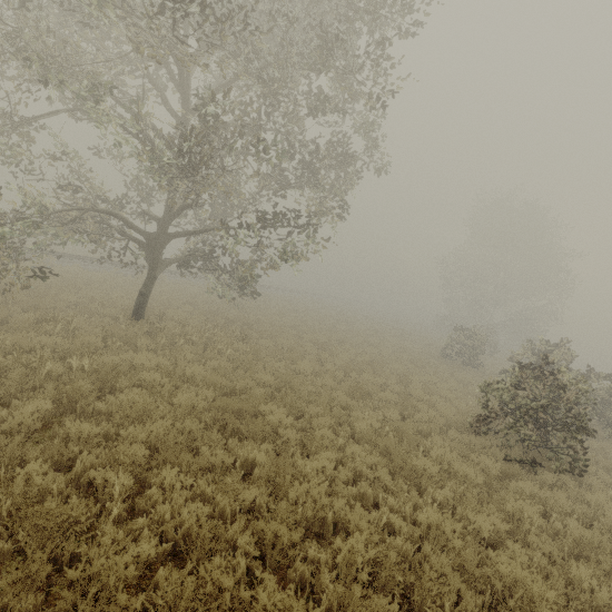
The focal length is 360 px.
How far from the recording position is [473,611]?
4636mm

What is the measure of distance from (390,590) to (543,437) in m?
8.68

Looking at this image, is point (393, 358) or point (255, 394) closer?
point (255, 394)

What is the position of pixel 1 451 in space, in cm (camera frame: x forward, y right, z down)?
(554, -452, 215)

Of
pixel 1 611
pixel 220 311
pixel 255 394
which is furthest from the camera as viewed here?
pixel 220 311

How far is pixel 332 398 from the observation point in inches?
431

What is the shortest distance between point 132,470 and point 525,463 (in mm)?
9182

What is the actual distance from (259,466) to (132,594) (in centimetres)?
283

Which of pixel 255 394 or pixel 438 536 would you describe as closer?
pixel 438 536

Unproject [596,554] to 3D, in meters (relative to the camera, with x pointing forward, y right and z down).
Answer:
(6.39, 5.17, 4.40)

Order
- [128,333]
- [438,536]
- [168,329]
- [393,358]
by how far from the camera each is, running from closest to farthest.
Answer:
[438,536], [128,333], [168,329], [393,358]

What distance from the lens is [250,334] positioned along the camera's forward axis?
16378 millimetres

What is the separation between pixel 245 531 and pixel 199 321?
12688mm

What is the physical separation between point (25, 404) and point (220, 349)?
6.29 m

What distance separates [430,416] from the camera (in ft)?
36.9

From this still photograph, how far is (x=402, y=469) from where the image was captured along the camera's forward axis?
25.7ft

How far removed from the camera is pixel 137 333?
461 inches

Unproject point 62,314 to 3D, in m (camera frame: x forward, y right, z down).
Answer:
(12.97, -8.65, 0.27)

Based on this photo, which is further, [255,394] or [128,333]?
[128,333]

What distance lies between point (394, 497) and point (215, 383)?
5.03 m

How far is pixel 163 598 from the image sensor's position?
12.6ft
